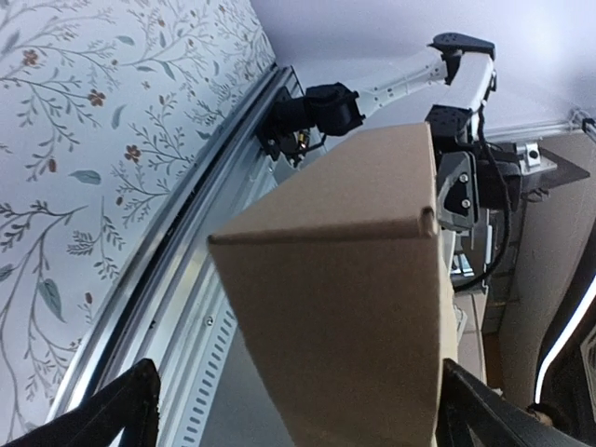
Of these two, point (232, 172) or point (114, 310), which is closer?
point (114, 310)

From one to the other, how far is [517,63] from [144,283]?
833 millimetres

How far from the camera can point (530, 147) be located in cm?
66.9

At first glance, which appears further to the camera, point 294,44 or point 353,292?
point 294,44

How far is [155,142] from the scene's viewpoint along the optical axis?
11.56 inches

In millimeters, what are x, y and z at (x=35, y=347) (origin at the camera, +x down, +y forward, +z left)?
(88, 153, 176)

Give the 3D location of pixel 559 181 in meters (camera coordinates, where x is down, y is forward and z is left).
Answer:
(-0.089, 0.572, -0.627)

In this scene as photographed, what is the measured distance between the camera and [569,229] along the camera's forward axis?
8.705 feet

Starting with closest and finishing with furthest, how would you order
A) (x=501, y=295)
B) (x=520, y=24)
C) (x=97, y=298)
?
(x=97, y=298)
(x=520, y=24)
(x=501, y=295)

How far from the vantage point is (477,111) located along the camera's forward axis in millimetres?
372

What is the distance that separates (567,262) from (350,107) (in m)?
3.863

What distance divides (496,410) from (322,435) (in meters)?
0.055

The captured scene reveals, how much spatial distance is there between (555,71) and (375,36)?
0.461 metres

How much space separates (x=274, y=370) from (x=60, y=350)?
0.193 m

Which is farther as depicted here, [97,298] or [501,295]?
[501,295]

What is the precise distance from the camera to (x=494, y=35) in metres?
0.530

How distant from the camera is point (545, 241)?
321.1cm

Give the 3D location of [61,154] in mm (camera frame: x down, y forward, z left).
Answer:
(-50, 196, 180)

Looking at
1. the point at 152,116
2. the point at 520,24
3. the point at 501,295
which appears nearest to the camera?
the point at 152,116

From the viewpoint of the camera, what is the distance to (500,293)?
4.451 meters

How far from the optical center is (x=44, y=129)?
18.1cm

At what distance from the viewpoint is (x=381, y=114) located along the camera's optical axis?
738 millimetres

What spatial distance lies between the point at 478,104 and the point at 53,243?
0.500 meters
